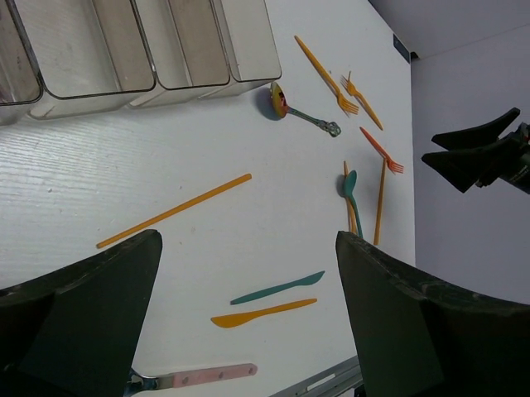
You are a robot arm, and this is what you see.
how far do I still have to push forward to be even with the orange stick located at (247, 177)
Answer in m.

Approx. 0.190 m.

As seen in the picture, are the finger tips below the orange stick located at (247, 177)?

Yes.

